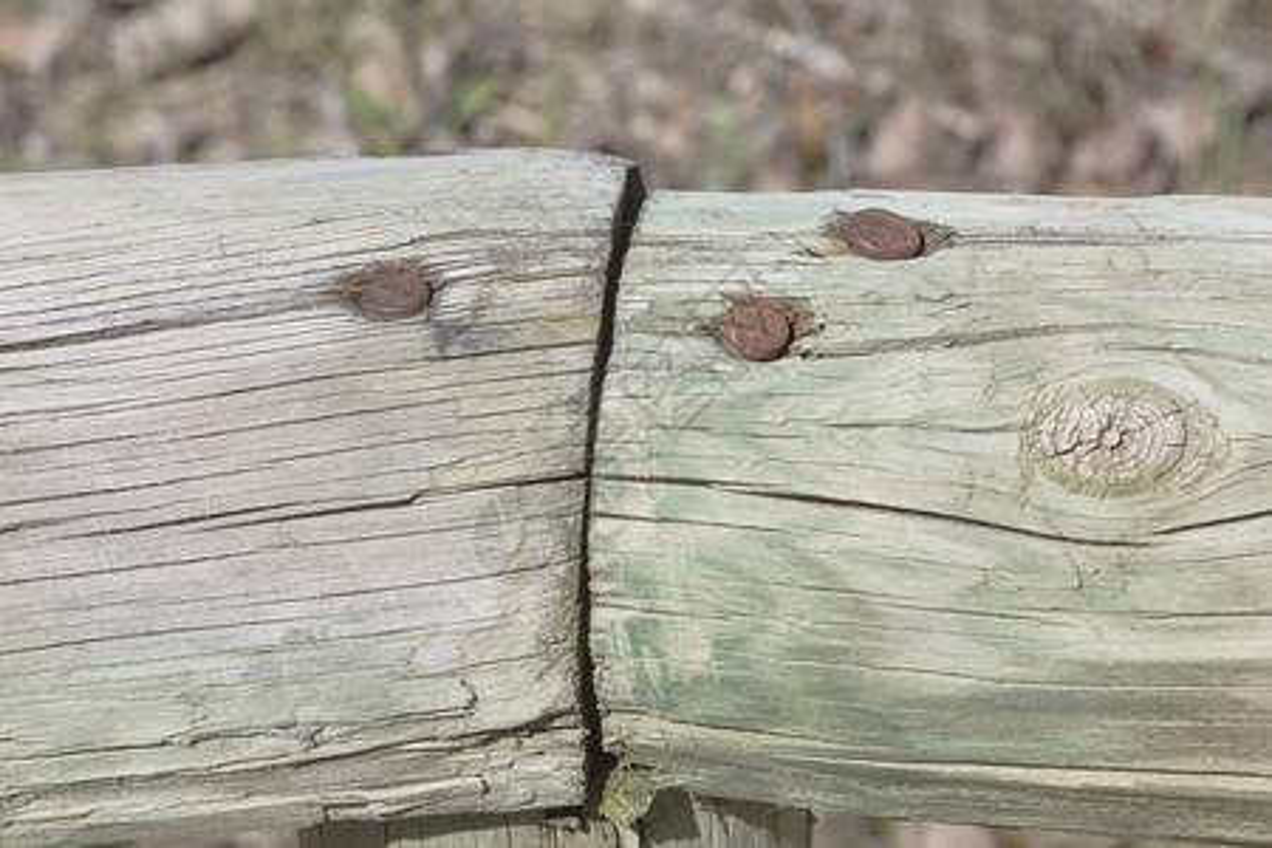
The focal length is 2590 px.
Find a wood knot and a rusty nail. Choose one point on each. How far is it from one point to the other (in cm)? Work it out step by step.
Wood knot: at (1123, 439), depth ≈ 36.3 cm
Rusty nail: at (883, 236), depth ≈ 38.7 cm
Gap in the image plane ≈ 4.4 cm
Depth gap = 38.7 - 36.3 = 2.4 cm
Total distance = √(gap in the image plane² + depth gap²) = √(4.4² + 2.4²) = 5.0 cm
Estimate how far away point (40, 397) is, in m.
0.382
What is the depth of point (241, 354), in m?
0.381
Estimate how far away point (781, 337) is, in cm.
37.4
